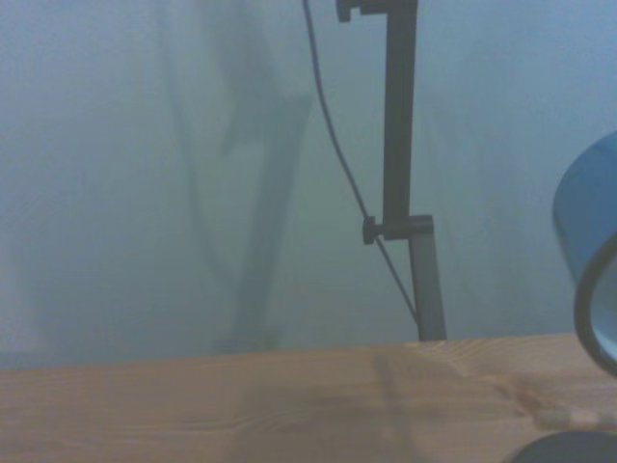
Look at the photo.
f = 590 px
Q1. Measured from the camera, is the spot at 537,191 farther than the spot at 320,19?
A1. Yep.

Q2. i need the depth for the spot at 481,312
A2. About 92.9 cm.

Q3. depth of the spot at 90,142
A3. About 72.6 cm.

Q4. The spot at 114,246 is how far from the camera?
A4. About 82.4 cm.

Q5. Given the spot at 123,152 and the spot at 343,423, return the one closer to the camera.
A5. The spot at 343,423.

